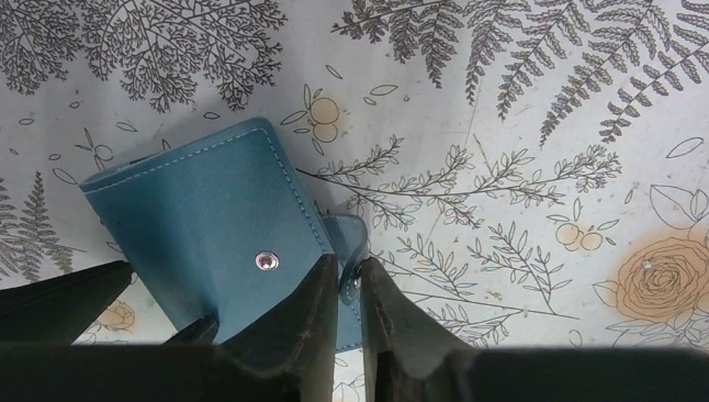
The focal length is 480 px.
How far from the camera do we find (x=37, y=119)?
17.4 cm

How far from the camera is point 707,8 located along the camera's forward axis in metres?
0.149

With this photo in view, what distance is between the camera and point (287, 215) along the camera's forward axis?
16.6 cm

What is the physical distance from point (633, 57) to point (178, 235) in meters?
0.167

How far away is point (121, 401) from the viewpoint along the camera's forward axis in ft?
0.102

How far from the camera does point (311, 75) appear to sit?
16.3 cm

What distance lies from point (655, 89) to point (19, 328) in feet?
0.748

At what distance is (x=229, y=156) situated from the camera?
15.6cm

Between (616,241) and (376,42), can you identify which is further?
(616,241)

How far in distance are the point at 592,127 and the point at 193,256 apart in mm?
150

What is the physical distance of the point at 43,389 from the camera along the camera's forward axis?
0.104 ft

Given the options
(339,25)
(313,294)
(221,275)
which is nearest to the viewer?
(313,294)

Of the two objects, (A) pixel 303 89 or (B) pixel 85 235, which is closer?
(A) pixel 303 89

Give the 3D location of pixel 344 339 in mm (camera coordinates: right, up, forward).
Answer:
(-5, -59, 201)

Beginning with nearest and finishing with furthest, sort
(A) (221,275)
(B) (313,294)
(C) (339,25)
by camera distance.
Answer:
1. (B) (313,294)
2. (C) (339,25)
3. (A) (221,275)

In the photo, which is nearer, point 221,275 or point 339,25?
point 339,25

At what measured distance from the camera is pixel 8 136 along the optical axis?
177 mm

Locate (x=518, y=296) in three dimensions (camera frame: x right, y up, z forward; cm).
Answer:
(6.9, -4.0, 19.9)

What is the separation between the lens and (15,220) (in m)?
0.193

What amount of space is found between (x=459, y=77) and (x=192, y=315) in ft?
0.448

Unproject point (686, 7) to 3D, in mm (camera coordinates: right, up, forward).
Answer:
(104, 61, 149)

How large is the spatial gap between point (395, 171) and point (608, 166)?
3.05 inches

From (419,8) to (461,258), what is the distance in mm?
97
